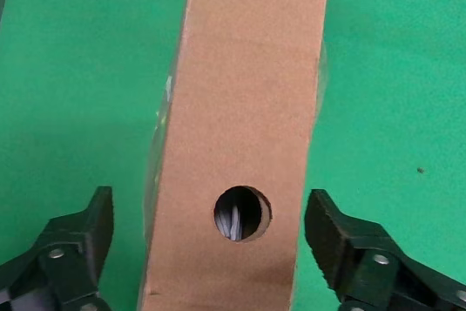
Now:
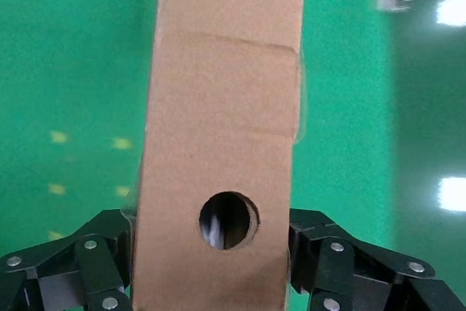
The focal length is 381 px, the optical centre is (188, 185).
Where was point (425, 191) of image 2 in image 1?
out of view
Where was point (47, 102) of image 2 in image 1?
[152, 75]
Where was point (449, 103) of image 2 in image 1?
out of view
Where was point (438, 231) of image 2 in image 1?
out of view
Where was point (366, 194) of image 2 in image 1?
out of view
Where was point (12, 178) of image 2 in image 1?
[106, 157]
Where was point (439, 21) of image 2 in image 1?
out of view
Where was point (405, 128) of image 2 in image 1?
out of view
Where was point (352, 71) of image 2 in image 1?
out of view
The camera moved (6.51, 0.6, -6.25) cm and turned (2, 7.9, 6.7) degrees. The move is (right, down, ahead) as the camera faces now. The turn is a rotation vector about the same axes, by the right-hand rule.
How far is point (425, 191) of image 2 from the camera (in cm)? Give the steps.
Same point in image 1: out of view, so can't triangulate
Depth by eye ~ 51.4 cm
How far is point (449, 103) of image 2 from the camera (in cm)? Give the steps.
Same point in image 1: out of view, so can't triangulate
Depth by eye ~ 53.4 cm
